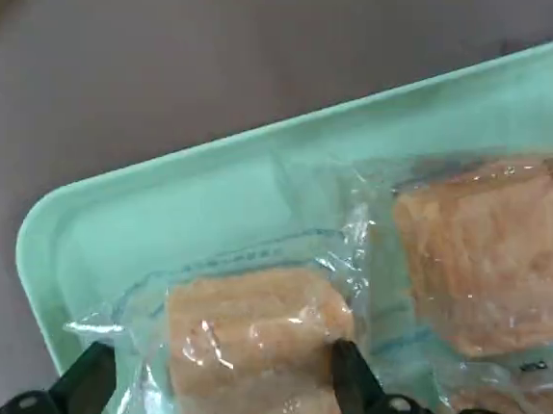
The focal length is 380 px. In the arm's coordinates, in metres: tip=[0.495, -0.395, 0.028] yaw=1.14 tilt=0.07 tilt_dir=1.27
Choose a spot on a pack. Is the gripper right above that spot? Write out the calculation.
Pack: pixel (254, 322)
Going straight down, the gripper lands at: (226, 346)
Error right in the picture ≈ 0.011 m
Error up in the picture ≈ 0.017 m
Picture right, in the arm's axes = (cos(yaw), sin(yaw)) = (cos(1.14), sin(1.14)) = (0.418, 0.909)
Picture up, in the arm's axes = (-sin(yaw), cos(yaw)) = (-0.909, 0.418)
Move = error right × picture right + error up × picture up = 0.011 × (0.418, 0.909) + 0.017 × (-0.909, 0.418) = (-0.011, 0.017) m
Target = tip + move = (0.495, -0.395) + (-0.011, 0.017) = (0.484, -0.378) m
Distance to move = √((-0.011)² + 0.017²) = 0.02025 m
Lined up (within 0.02 m)? 0.02025 ≥ 0.02, so no
